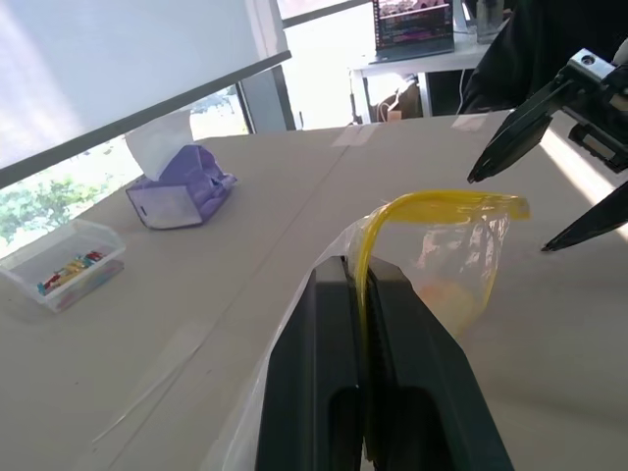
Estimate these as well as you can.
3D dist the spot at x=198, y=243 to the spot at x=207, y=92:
28.1 inches
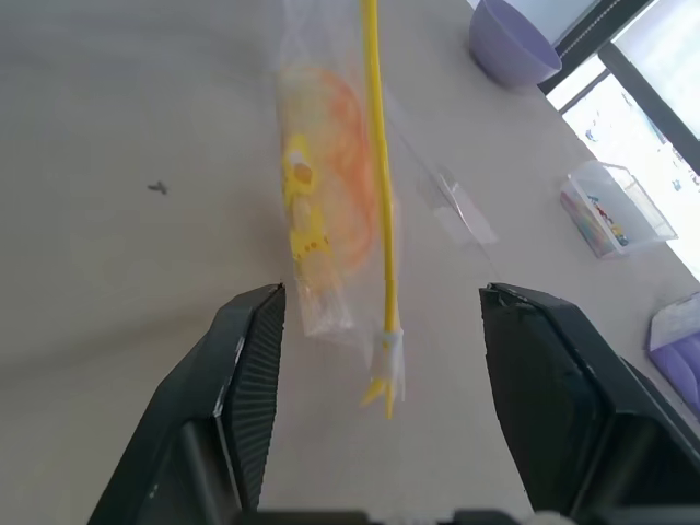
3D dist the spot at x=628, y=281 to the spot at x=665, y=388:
4.8 inches
